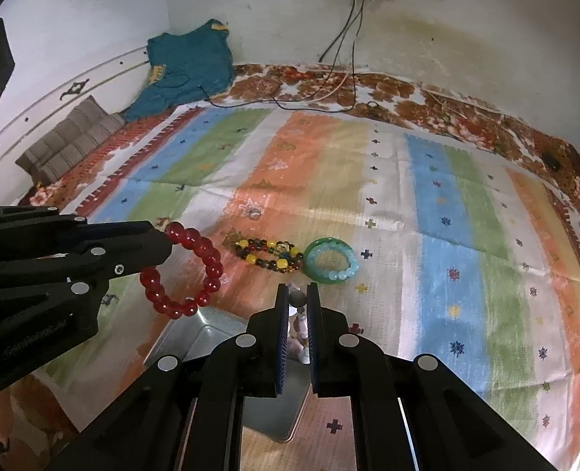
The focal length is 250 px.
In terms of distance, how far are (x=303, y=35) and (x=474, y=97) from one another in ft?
2.420

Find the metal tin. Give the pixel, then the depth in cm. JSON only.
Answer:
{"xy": [204, 333], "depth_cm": 26.1}

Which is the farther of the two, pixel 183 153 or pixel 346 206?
pixel 183 153

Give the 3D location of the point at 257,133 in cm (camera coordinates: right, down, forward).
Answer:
(-8.0, -24.4, 57.1)

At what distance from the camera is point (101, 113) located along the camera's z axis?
63.9cm

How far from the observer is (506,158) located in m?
0.565

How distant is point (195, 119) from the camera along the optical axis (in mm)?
654

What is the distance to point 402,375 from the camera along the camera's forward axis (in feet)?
0.212

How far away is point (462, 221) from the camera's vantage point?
0.383 m

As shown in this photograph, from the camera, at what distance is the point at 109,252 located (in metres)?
0.088

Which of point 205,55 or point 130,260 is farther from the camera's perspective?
point 205,55

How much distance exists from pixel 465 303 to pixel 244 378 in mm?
339

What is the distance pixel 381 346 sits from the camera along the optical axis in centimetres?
25.0

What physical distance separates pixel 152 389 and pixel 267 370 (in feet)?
0.116

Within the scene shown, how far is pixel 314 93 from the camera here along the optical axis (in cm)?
74.5

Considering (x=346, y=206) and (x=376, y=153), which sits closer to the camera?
(x=346, y=206)

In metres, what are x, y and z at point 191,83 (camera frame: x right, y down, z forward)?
(-0.371, -0.559, 0.756)

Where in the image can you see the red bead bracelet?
(187, 270)

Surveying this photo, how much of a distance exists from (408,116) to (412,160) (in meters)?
0.279
